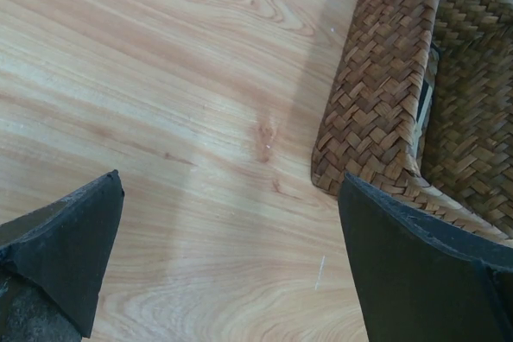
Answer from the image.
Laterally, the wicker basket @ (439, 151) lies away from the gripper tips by 16.9 centimeters to the right.
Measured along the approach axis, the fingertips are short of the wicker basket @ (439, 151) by 10.3 centimeters.
